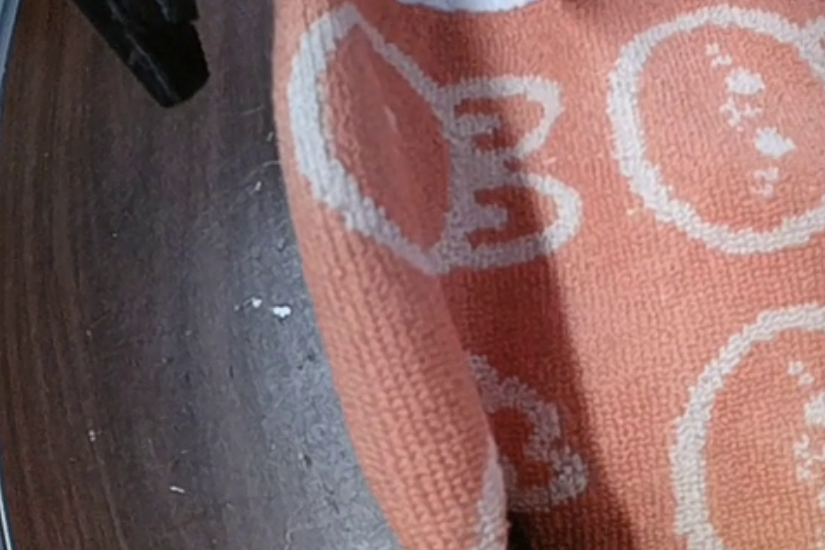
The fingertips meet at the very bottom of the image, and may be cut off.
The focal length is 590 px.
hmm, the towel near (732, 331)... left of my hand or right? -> Right!
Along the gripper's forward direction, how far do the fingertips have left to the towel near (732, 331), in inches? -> About 0.4 inches, forward only.
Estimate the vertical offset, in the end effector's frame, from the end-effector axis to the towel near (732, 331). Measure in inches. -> Jog 1.4 inches up.
